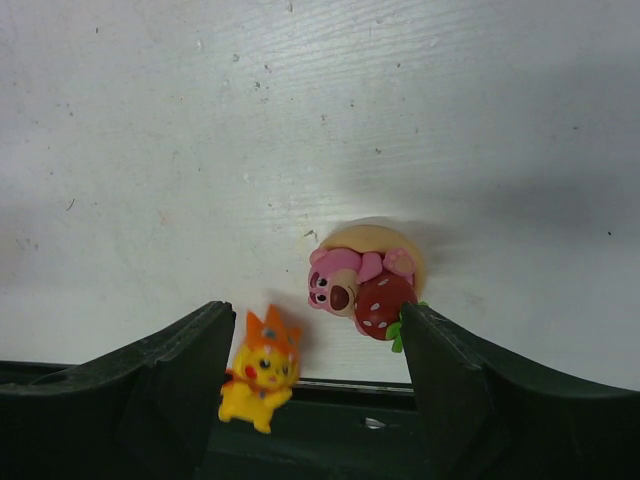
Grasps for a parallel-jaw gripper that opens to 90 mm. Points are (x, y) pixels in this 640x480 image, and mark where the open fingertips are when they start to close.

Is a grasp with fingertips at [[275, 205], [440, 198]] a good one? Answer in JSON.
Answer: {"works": false, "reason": "misses"}

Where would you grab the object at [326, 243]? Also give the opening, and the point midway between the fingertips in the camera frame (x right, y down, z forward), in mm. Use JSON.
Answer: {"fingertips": [[285, 272], [443, 280]], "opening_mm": 81, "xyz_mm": [21, 19, 200]}

